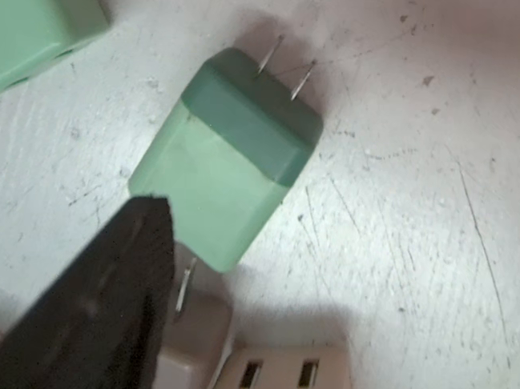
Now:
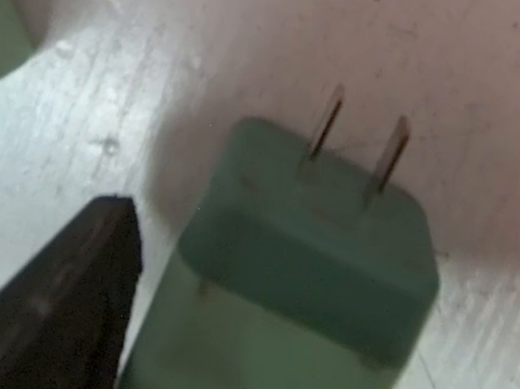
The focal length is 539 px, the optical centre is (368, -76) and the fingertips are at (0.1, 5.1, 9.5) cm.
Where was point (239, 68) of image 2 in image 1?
[222, 28]
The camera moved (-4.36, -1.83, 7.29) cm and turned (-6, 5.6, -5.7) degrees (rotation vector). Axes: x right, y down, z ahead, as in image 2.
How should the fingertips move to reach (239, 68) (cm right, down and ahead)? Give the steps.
In image 1: (222, 28)
Lens distortion: small
With the camera's turn undone = (222, 28) rotated by (6, -5.6, 5.7) degrees = (159, -45)
Parallax in y = -45 - 68 = -113 px
Pixels from centre = -45 - (-76) = 31 px
Depth = (focal length · move down - pixels from centre · move ahead) / parallax = (539 · (-1.83) - 31 · 7.29) / (-113) = (-986.37 - 225.99) / (-113) = -1212.36 / (-113) = 10.7 cm
Right of the camera ≈ -2.5 cm
Down from the camera ≈ 2.7 cm
From the fingertips = (right, down, depth) - fingertips = (-2.5, 2.7, 10.7) - (0.1, 5.1, 9.5) = (-2.6, -2.4, 1.2) cm
If I closed now, would that point be between the fingertips? no
